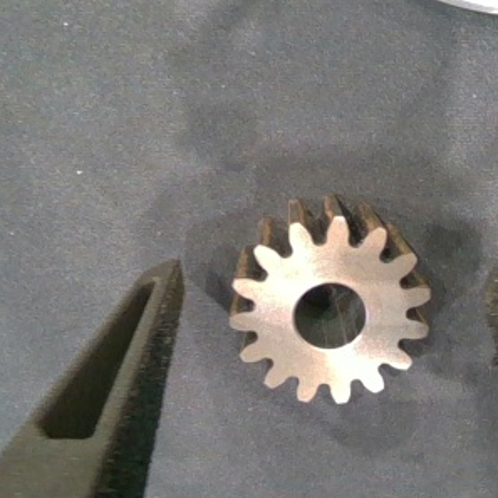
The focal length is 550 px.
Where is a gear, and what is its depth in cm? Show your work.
Pixel: (324, 265)
Endpoints: (236, 294), (423, 304)
Size in pixels = √((423 - 236)² + (304 - 294)²) = 187 px
Physical size ≈ 3.8 cm
Depth = focal length × physical size / size in pixels = 550 × 3.8 / 187 = 11.2 cm
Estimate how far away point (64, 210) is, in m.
0.129
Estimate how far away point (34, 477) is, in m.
0.070
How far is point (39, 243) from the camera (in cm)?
13.2
